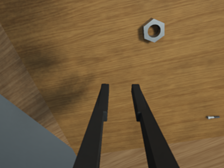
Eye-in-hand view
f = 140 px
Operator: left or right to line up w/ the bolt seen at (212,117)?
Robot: Right!
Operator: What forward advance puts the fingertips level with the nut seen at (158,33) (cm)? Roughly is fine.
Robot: 13 cm ahead.
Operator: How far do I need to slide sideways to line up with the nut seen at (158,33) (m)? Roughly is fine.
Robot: It comes to 0.07 m to the right.
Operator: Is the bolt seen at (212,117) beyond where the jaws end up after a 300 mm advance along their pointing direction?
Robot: No
